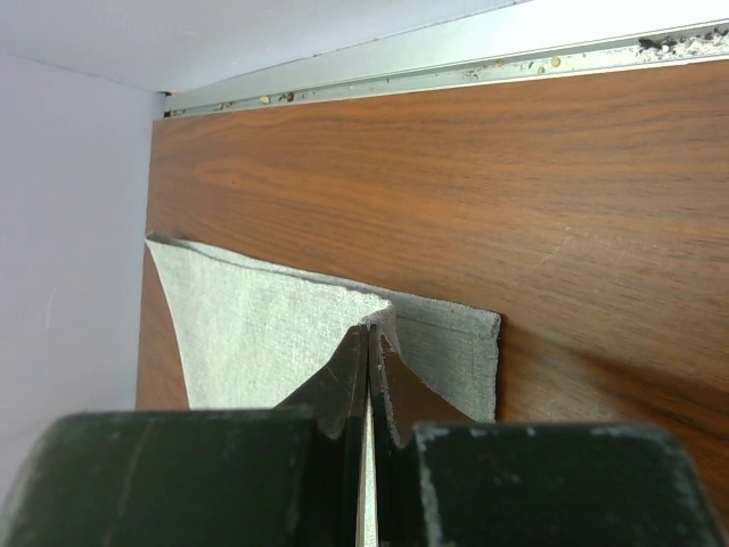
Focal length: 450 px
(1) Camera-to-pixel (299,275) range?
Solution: Around 28.9 cm
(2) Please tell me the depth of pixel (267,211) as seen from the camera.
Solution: Around 32.8 cm
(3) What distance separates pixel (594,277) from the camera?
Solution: Around 14.0 cm
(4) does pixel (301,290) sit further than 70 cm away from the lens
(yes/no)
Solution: No
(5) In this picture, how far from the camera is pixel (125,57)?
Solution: Around 44.5 cm
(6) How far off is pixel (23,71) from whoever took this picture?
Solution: Around 56.6 cm
